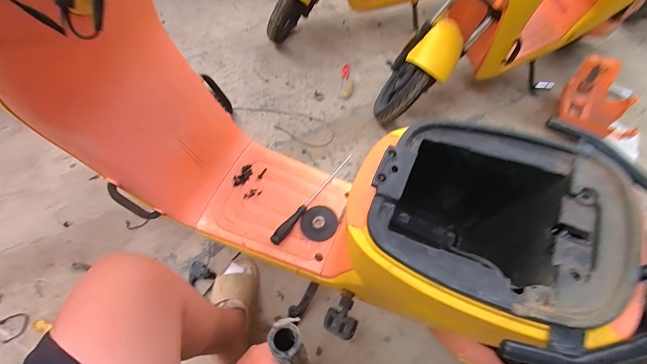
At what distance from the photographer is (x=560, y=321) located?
0.36m

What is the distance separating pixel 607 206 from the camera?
0.42 meters

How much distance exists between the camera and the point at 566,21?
1.46 metres

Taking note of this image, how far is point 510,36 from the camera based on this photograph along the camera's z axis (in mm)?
1115

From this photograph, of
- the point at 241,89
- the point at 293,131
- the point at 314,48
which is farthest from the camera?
the point at 314,48

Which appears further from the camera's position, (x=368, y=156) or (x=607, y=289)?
(x=368, y=156)

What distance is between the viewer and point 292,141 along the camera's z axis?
1350mm

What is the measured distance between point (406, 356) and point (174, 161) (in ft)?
2.48

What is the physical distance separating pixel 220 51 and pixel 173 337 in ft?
5.00

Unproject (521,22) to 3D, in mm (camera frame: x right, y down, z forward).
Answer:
(625, -503, 1063)

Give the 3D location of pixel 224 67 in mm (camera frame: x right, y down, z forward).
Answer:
(-463, -537, 1585)

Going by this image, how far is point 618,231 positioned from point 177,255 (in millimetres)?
1003

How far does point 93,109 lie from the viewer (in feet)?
1.75

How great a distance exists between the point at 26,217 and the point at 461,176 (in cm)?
123.5

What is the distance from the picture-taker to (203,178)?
835mm

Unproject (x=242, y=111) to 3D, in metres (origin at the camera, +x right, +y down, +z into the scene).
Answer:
(-0.341, -0.296, 1.410)

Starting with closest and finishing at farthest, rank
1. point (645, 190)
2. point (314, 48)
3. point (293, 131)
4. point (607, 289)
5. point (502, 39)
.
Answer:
point (607, 289) → point (645, 190) → point (502, 39) → point (293, 131) → point (314, 48)

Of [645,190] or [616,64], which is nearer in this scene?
[645,190]

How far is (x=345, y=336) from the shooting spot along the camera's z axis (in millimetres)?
797

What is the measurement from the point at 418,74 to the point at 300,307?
32.79 inches

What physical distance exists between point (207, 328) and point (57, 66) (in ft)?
1.53

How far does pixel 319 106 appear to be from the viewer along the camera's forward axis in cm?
148.0

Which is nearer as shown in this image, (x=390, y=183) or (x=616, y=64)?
(x=390, y=183)
